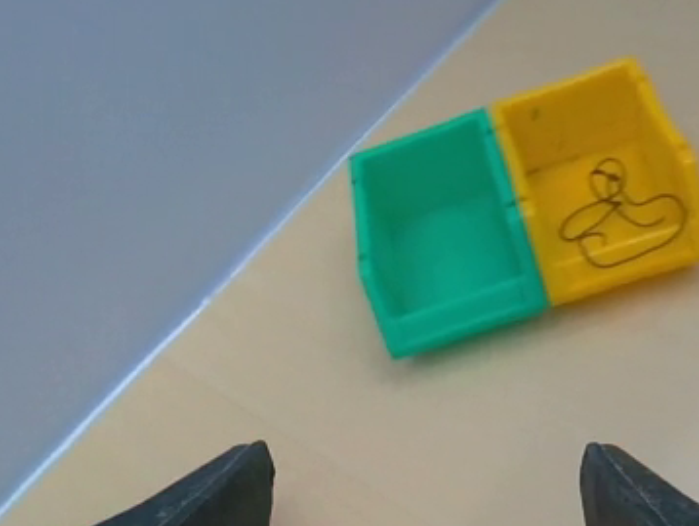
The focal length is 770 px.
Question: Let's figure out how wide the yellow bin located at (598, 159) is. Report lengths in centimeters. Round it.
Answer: The yellow bin located at (598, 159) is roughly 12 cm across.

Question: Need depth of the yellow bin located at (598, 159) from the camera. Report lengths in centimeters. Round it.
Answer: The yellow bin located at (598, 159) sits 64 cm from the camera.

